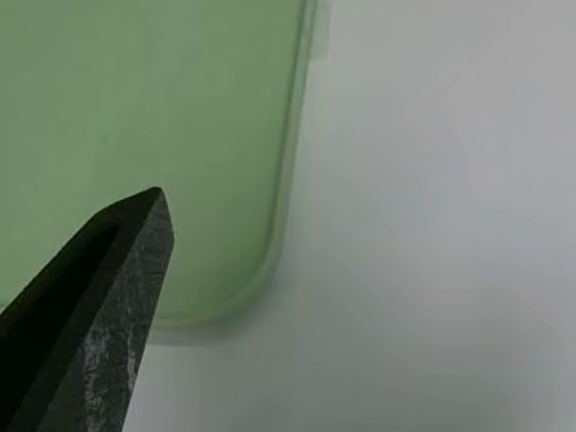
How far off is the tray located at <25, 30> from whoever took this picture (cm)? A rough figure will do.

Maybe 37 cm.

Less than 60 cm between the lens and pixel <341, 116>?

yes

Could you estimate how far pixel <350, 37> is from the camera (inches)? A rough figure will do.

Close to 13 in.

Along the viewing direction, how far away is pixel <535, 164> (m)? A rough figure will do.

About 0.31 m from the camera.

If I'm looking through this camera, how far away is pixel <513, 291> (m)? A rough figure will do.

Close to 0.29 m.

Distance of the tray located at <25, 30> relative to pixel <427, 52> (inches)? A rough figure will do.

approx 6 in

